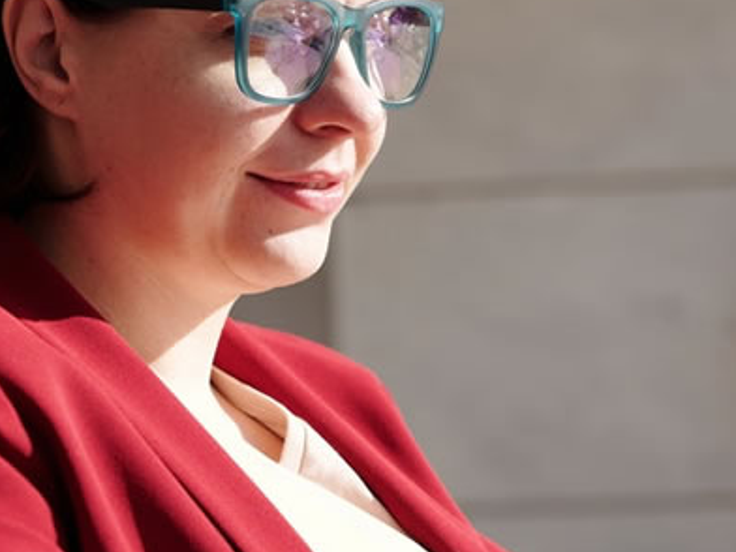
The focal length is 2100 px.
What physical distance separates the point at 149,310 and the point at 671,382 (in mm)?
3388

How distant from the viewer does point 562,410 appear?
4760 mm

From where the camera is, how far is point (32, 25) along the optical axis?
147 cm

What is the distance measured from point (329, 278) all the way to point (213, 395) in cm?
335

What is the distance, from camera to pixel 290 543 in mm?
1270

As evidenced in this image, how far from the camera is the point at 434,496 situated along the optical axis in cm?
166

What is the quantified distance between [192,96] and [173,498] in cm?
31

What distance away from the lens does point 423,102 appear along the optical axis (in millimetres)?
4756

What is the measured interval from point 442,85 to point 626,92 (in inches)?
16.6

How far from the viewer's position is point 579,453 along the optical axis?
4.75m

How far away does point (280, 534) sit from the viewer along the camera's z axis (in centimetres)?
127

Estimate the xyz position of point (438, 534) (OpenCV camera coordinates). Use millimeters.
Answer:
(51, 187, 1510)

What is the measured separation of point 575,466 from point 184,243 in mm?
3392

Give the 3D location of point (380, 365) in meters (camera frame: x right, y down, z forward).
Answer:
(0.03, 0.21, 4.84)

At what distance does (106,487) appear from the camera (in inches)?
47.4

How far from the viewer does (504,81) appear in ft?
15.9

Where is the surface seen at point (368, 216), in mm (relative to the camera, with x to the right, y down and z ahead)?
(3, -136, 4857)

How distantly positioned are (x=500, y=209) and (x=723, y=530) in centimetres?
89
